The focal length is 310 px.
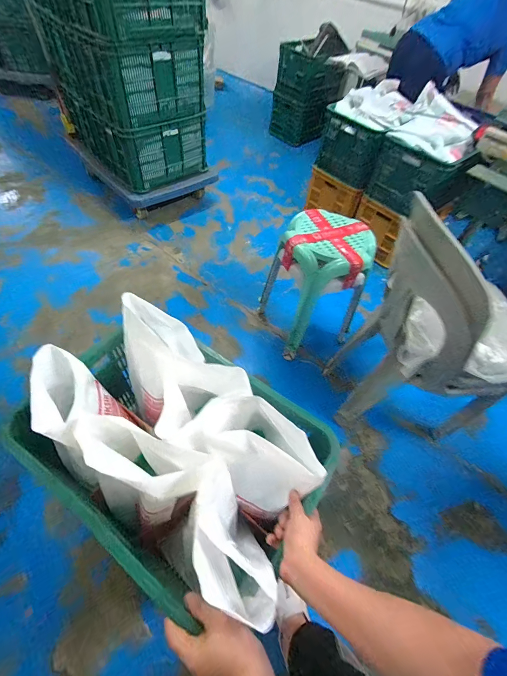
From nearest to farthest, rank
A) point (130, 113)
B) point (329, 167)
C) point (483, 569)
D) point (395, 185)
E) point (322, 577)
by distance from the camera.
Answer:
point (322, 577) → point (483, 569) → point (130, 113) → point (395, 185) → point (329, 167)

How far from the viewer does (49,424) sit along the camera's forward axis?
49.3 centimetres

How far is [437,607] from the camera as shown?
0.932 m

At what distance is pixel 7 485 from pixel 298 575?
3.584ft

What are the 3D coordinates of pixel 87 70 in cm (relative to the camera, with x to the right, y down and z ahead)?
(-78.1, -125.6, 143.5)

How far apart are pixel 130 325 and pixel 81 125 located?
1916 millimetres

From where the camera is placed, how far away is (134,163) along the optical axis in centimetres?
160.6

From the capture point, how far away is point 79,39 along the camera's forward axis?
52.62 inches

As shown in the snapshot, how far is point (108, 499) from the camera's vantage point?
0.576m

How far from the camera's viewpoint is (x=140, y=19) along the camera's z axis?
49.11 inches

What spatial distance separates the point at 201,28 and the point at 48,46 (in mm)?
891

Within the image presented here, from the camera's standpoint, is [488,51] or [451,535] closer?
[451,535]

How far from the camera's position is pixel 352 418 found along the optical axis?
122.7cm

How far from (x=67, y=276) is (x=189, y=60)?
1214 millimetres

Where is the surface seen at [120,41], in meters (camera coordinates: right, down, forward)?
(-0.544, -1.209, 1.248)

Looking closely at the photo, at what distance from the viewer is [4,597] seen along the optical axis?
85.4cm

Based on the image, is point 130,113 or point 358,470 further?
point 130,113

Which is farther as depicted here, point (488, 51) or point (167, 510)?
point (488, 51)

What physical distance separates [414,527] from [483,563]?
9.24 inches

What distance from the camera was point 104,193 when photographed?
82.76 inches

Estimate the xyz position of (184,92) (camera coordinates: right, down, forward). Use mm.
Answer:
(-353, -1245, 1551)

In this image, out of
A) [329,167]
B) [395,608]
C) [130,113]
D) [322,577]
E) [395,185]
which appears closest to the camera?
[395,608]

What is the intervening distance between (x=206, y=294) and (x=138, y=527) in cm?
120.1
